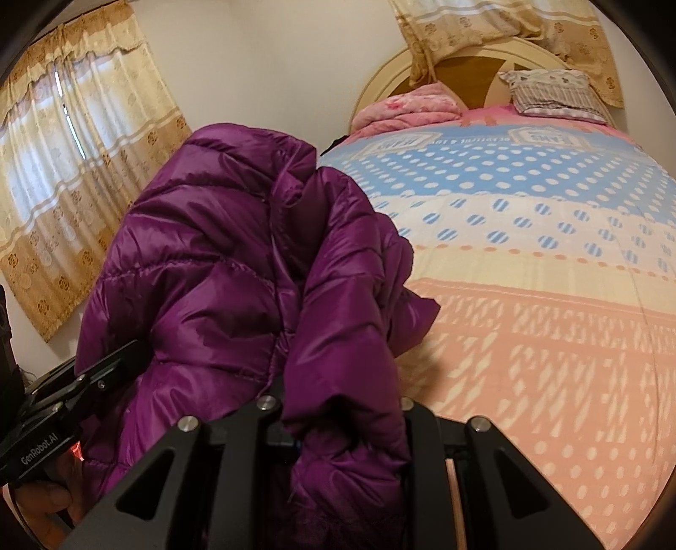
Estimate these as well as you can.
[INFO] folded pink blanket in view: Yes.
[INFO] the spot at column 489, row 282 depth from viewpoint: 22.8 centimeters.
